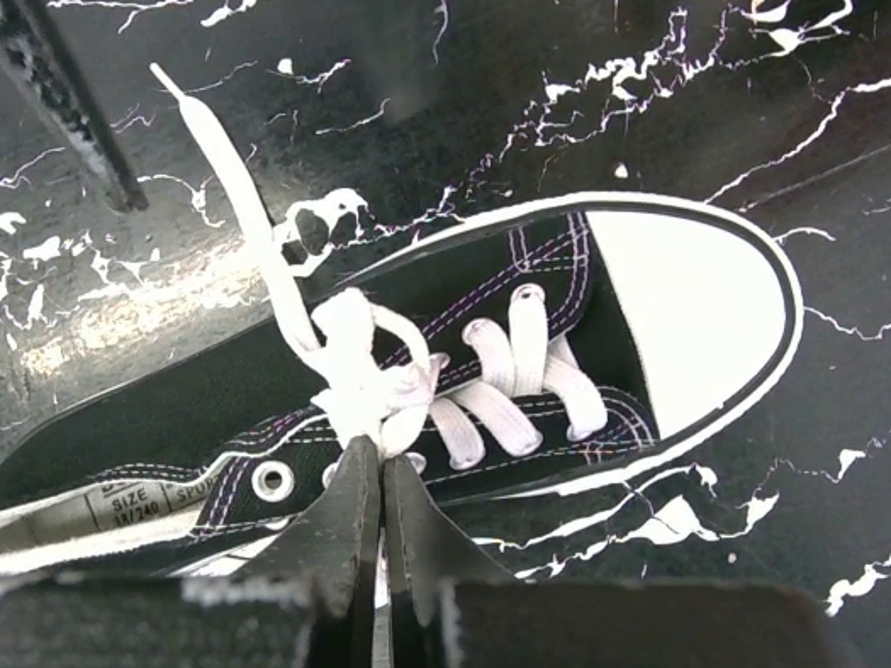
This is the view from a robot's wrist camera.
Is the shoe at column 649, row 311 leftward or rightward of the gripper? Right.
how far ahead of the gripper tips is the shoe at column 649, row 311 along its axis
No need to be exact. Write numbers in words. Two inches.
